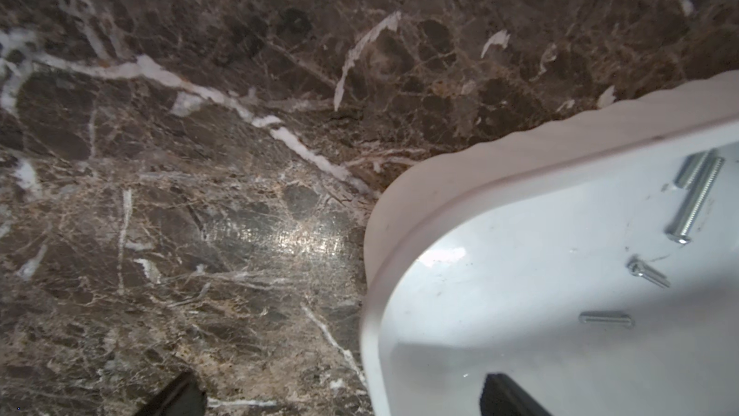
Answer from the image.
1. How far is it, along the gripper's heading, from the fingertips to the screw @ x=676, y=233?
Depth-wise, along the approach, the screw @ x=676, y=233 lies in front of the fingers by 86 mm.
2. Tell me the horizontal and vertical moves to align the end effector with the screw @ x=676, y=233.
Before approaching the screw @ x=676, y=233, the arm must first move 184 mm to the right and 1 mm up.
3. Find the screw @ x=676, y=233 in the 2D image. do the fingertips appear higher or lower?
In the 2D image, the fingertips appear lower than the screw @ x=676, y=233.
